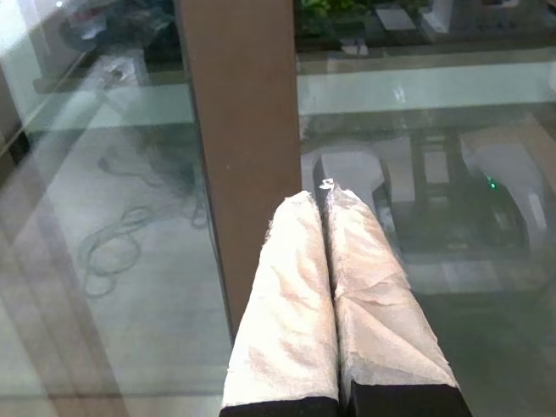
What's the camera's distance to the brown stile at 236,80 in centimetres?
40.1 centimeters

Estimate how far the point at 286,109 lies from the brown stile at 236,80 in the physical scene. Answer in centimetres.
4.3 centimeters

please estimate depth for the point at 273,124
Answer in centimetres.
42.4 centimeters

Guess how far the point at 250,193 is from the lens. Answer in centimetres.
45.9 centimeters

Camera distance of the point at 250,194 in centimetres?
46.0 centimeters

